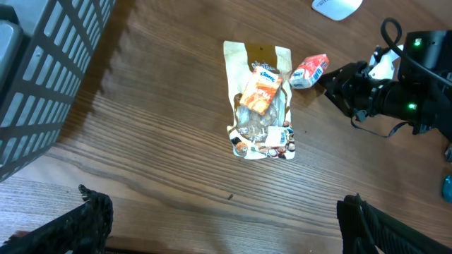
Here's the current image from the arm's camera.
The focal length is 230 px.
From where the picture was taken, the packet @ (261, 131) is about 43.4cm away.
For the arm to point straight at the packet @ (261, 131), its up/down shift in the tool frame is 12.5cm down.
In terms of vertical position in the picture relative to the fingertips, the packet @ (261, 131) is further up.
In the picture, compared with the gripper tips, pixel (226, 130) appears higher.
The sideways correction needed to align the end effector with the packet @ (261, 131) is 6.6cm to the right.
